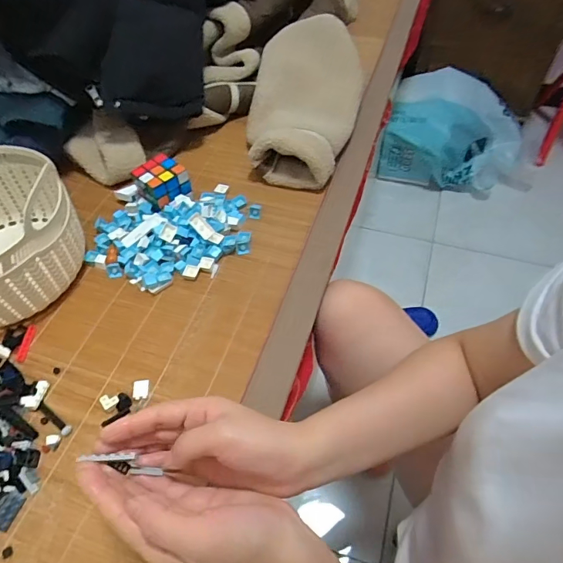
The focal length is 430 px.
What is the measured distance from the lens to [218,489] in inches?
13.10

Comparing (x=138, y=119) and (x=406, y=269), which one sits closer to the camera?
(x=138, y=119)

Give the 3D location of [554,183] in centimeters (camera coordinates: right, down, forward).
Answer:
(87.7, -31.6, 139.4)

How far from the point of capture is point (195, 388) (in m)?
0.49

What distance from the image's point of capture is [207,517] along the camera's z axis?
0.27 m

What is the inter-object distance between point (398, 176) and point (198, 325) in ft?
3.50

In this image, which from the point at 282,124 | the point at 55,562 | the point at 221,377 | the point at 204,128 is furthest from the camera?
the point at 204,128

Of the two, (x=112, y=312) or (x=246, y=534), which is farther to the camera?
(x=112, y=312)

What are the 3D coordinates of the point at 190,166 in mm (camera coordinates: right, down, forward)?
(-151, -192, 723)

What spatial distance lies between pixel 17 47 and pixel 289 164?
404 millimetres

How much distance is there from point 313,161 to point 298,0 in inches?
20.28

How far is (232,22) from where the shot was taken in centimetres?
81.7

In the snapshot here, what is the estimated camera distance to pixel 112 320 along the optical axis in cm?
54.7

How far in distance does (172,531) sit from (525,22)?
181.0 centimetres

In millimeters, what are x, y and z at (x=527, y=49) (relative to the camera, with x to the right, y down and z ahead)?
(884, -834, 1561)

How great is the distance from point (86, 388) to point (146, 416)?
0.20m

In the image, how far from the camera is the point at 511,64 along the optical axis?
5.247 feet

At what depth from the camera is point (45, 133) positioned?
0.66 m

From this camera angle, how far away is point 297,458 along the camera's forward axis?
314 millimetres

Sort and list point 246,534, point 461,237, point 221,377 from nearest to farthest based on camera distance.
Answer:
point 246,534 < point 221,377 < point 461,237

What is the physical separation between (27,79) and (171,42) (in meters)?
0.24

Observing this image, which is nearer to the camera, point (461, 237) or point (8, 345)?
point (8, 345)

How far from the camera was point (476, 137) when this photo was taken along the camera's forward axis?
138.5 cm
